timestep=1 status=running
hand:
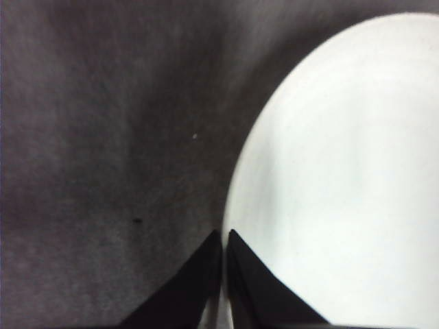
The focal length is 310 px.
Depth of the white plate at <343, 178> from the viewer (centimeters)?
16cm

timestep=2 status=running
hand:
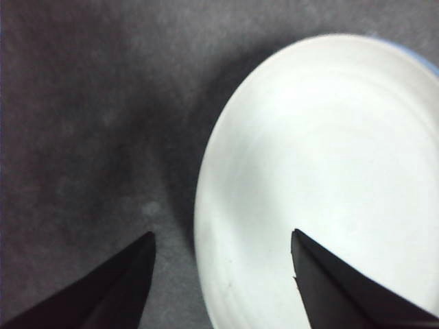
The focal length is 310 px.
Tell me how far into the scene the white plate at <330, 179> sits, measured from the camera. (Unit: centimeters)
19cm

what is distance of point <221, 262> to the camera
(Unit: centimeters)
16cm

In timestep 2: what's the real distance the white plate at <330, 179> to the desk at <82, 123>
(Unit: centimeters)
14cm

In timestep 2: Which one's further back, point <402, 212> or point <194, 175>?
point <402, 212>

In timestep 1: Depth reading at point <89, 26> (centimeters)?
14cm

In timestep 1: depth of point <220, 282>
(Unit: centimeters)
11cm

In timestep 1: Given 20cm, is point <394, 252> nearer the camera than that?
yep

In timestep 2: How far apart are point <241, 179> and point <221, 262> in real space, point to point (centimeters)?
4cm

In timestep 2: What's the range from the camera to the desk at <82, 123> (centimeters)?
16cm

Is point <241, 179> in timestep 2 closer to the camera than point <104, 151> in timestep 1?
nope

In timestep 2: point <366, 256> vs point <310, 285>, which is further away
point <366, 256>

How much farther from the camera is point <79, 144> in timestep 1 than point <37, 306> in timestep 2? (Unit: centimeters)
7cm

